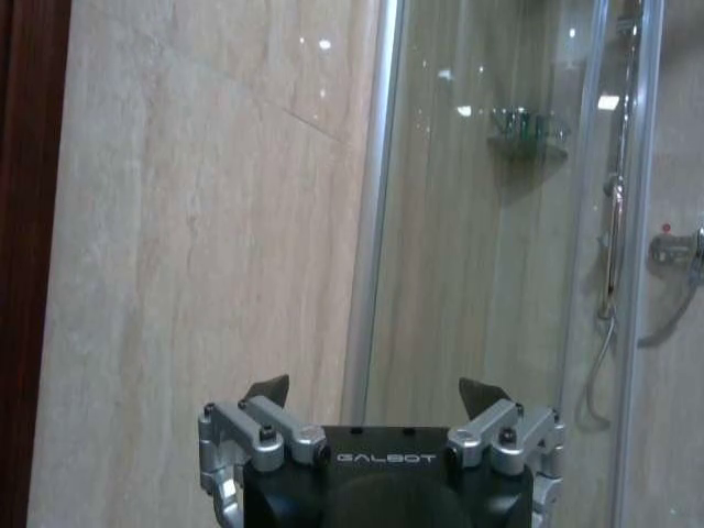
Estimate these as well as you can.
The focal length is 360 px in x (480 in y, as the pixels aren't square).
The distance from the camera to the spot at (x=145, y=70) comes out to 44.3 cm.
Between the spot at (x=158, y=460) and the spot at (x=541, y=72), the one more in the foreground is the spot at (x=158, y=460).
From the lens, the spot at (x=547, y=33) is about 59.5 cm away.
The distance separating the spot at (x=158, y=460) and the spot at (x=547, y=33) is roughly 76.6 cm.
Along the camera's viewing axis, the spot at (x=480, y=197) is 62.5 cm out.
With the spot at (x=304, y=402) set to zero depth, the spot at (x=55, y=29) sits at -29.6 cm.
